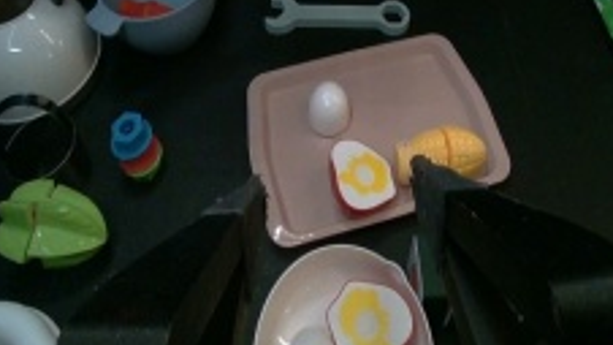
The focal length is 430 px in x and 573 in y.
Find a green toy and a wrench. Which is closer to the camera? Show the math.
Green toy: at (47, 221), depth ≈ 31.7 cm
Wrench: at (391, 17), depth ≈ 50.2 cm
Depths: 31.7 < 50.2
Closer: green toy
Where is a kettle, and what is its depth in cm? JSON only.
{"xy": [39, 39], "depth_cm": 38.7}
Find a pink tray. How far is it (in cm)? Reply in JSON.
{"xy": [397, 91], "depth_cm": 44.2}
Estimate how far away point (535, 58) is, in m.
0.476
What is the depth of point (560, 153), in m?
0.409
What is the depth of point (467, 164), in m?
0.364
